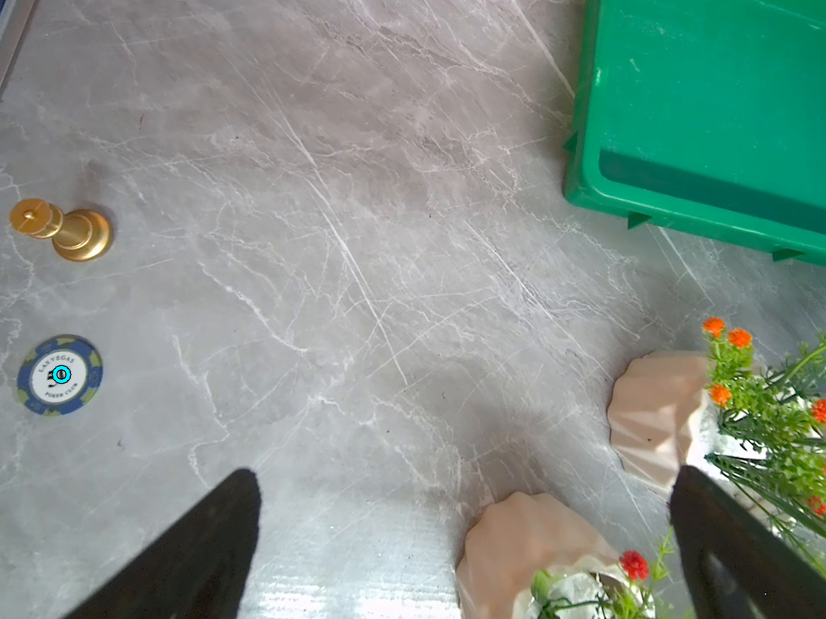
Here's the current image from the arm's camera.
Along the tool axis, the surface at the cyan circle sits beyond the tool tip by 12.1 cm.
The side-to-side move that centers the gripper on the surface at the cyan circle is 22.9 cm left.
